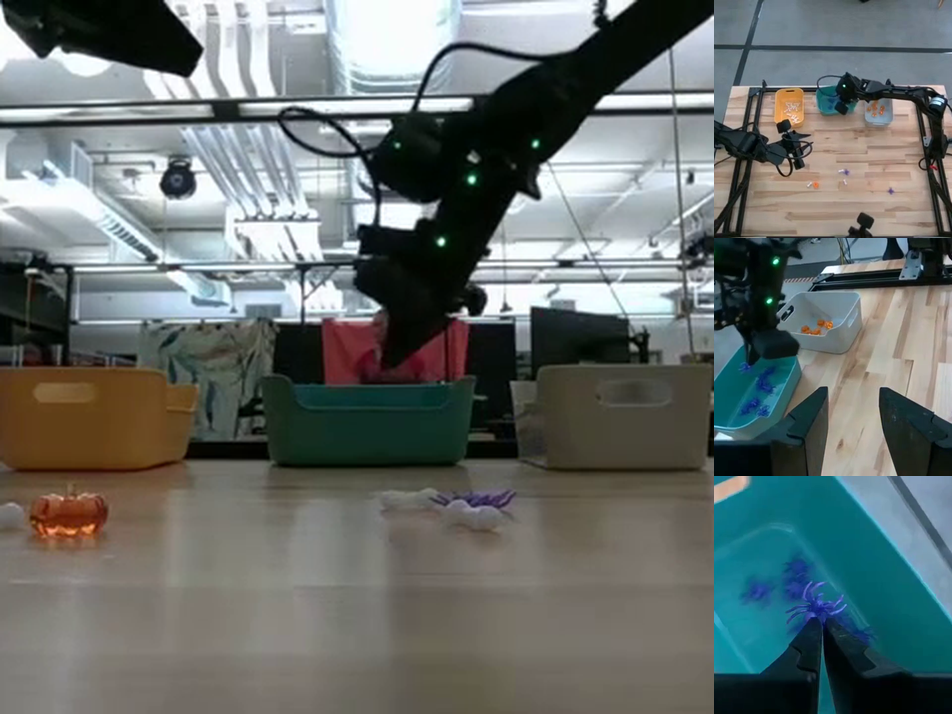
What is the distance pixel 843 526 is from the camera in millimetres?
174

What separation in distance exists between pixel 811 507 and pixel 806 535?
31mm

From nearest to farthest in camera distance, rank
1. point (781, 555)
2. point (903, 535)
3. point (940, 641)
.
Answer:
1. point (940, 641)
2. point (781, 555)
3. point (903, 535)

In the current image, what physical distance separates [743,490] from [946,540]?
239mm

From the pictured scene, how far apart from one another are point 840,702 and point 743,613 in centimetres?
13.4

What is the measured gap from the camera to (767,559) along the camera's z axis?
20.0 centimetres

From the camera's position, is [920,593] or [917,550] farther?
[917,550]

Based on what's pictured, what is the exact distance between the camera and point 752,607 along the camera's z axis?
0.185 metres

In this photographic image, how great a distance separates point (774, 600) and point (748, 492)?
92 millimetres

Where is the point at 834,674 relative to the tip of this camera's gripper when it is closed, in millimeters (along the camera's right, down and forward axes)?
(4, 13, -26)

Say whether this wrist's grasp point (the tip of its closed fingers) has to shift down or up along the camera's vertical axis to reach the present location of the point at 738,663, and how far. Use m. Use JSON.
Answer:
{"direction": "down", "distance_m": 0.039}

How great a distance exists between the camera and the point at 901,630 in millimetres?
180

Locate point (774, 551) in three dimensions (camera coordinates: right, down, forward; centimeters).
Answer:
(-5.7, -4.2, 20.4)

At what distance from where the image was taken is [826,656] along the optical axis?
0.093m

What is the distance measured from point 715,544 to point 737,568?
0.028 m

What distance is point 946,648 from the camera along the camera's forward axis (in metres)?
0.150

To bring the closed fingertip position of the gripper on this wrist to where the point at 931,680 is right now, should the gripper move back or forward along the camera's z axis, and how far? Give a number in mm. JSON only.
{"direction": "back", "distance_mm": 72}

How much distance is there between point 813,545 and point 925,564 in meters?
0.132

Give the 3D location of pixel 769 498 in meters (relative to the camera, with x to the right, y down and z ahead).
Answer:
(-0.055, -0.083, 0.178)

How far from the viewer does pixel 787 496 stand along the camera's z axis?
18.4cm

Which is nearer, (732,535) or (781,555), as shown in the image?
(732,535)

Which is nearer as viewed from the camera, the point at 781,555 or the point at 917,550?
the point at 781,555

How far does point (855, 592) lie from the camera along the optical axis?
206mm

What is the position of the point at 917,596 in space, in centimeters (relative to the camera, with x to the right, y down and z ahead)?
(5.8, 0.1, 15.7)

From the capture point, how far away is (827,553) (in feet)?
0.675

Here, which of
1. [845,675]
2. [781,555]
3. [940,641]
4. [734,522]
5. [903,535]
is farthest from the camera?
[903,535]

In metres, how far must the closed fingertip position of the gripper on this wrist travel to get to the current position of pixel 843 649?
0.037
